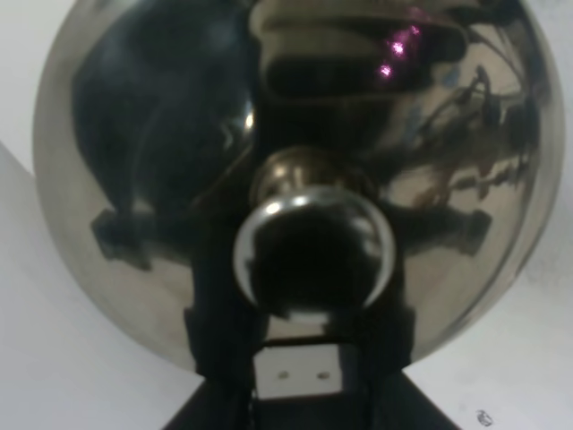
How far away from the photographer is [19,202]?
429 mm

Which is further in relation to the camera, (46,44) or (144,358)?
(144,358)

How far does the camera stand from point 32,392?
1.337 ft

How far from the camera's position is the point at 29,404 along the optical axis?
40.4 centimetres

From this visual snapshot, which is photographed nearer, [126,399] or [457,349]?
[457,349]

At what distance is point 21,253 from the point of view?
427 millimetres

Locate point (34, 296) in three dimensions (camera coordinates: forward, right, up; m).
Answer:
(0.425, -0.193, -0.065)

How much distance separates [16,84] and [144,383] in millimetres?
260

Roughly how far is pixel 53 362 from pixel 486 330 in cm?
32.6

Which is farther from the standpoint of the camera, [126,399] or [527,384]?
[126,399]

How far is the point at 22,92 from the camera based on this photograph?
0.32 m

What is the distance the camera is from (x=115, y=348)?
450 mm

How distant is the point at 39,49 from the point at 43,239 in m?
0.20

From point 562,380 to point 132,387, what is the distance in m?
0.33

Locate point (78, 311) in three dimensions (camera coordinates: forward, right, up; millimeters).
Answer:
(441, -166, -79)

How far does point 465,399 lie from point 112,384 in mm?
282

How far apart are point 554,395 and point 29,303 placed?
14.26 inches

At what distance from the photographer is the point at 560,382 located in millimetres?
245

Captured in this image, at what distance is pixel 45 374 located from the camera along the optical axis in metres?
0.42

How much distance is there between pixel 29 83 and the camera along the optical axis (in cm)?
30.7

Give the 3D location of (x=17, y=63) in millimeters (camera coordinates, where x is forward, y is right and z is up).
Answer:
(301, -146, 82)
